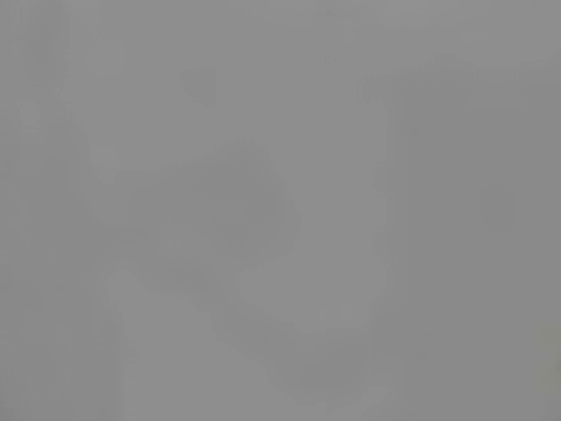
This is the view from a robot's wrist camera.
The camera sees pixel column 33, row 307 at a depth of 690 mm.
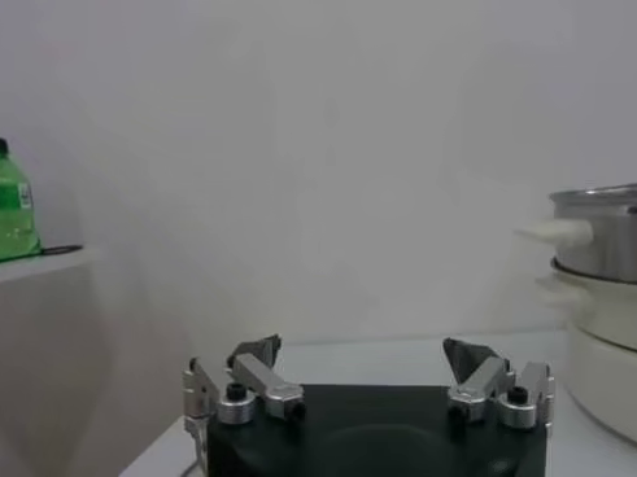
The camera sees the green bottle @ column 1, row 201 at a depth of 600 mm.
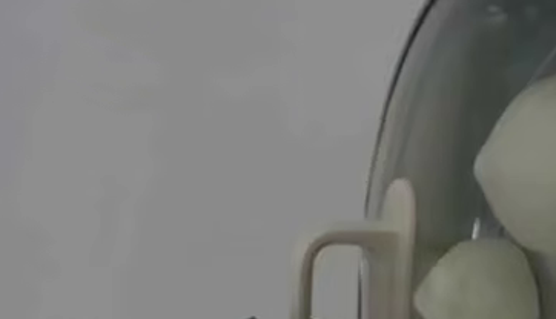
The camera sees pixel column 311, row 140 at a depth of 436 mm.
